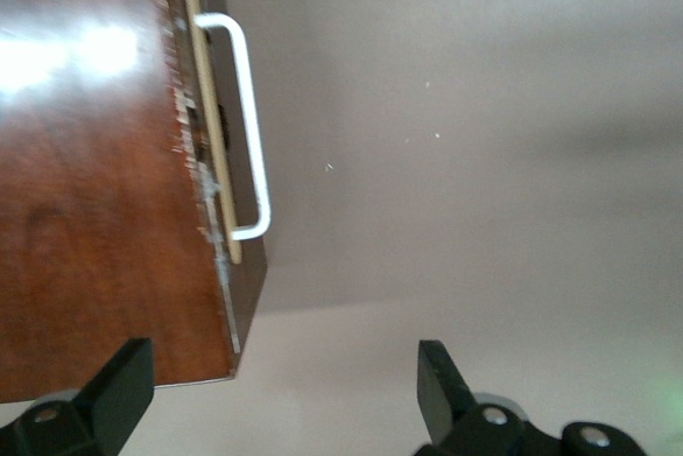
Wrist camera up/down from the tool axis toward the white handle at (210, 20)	Up
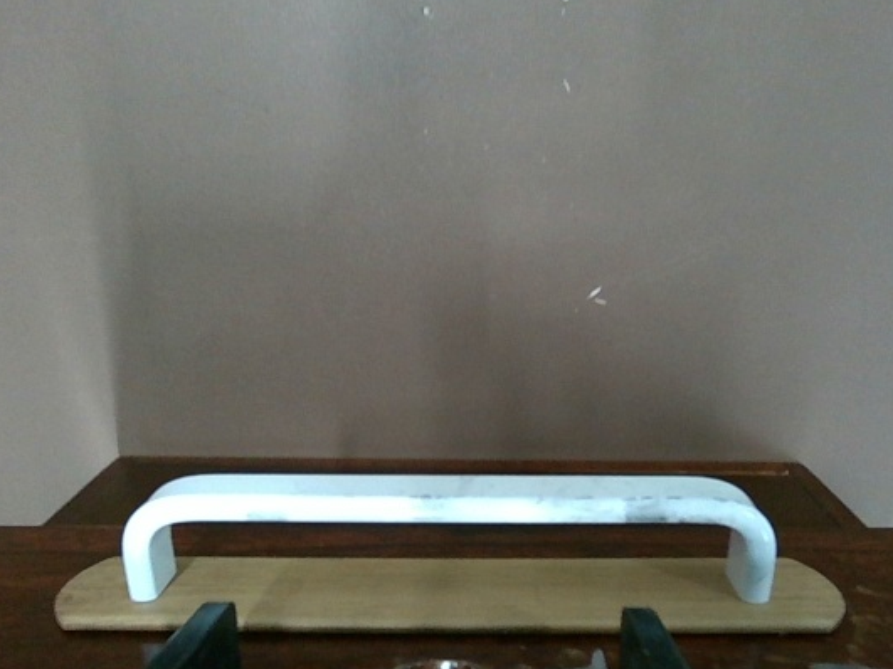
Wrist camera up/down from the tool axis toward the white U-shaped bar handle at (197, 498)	Up
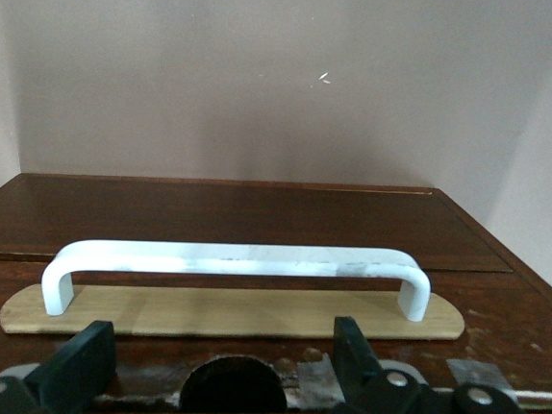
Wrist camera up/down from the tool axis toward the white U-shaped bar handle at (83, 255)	Up
